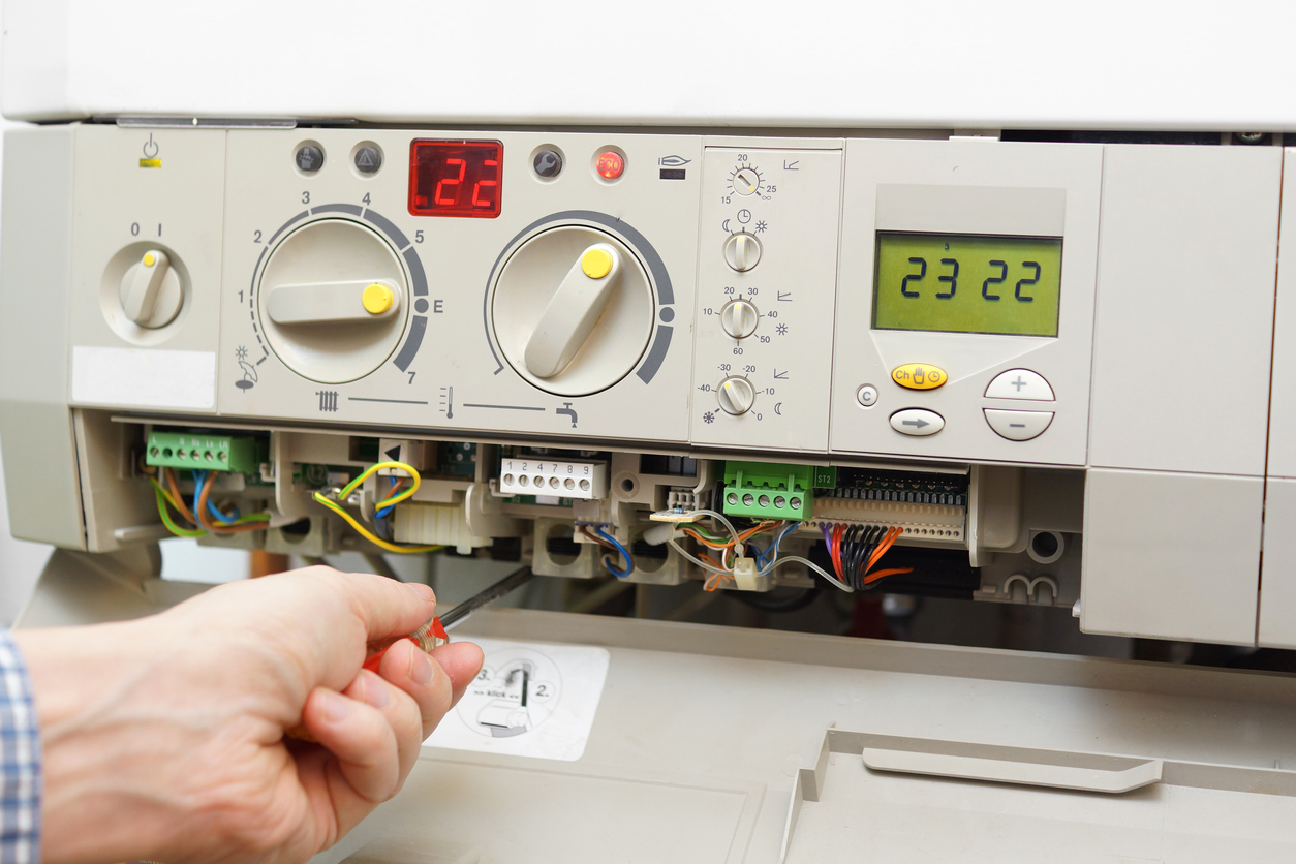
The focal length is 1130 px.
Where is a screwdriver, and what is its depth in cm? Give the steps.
Position in the image: (457, 615)
Edges: (367, 669), (531, 571)
Size in the image = sqrt((531 - 367)**2 + (669 - 571)**2) = 191 px
Real size ~ 5.8 cm
Depth = focal length * real size / size in the image = 1130 * 5.8 / 191 = 34.3 cm
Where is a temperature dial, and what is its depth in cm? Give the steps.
Position in the image: (573, 310)
Edges: (572, 395), (573, 225)
Size in the image = sqrt((573 - 572)**2 + (395 - 225)**2) = 170 px
Real size ~ 4.9 cm
Depth = focal length * real size / size in the image = 1130 * 4.9 / 170 = 32.6 cm
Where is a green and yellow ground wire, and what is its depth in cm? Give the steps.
Position in the image: (378, 506)
Edges: (314, 492), (444, 547)
Size in the image = sqrt((444 - 314)**2 + (547 - 492)**2) = 141 px
Real size ~ 4.3 cm
Depth = focal length * real size / size in the image = 1130 * 4.3 / 141 = 34.5 cm
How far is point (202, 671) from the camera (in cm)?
23.4
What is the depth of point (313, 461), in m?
0.36
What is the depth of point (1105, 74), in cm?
30.4
